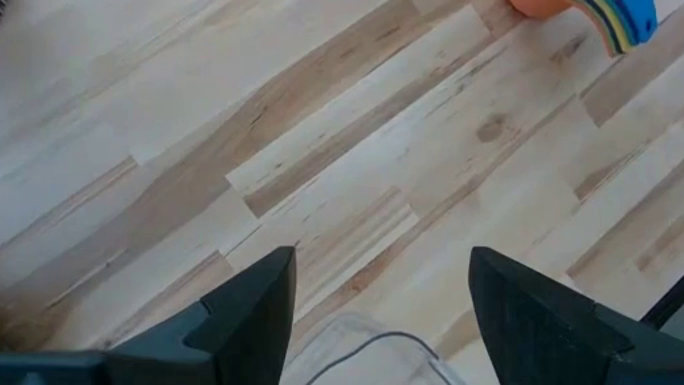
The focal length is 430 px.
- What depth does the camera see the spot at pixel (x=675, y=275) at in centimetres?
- 44.5 cm
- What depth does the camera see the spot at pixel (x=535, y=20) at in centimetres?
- 42.2 cm
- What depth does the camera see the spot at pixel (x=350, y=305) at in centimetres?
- 37.4 cm
